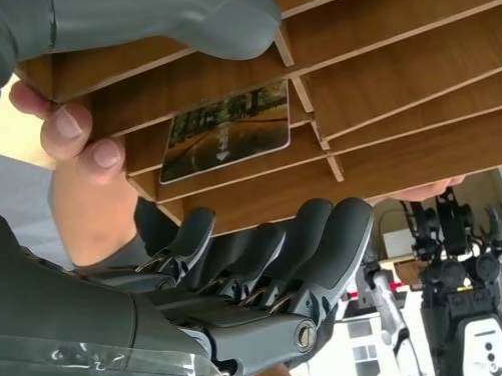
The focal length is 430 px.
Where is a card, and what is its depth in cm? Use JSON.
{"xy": [224, 131], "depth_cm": 17.0}
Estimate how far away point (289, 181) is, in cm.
24.1
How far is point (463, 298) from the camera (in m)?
1.873
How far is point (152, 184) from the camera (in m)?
0.222
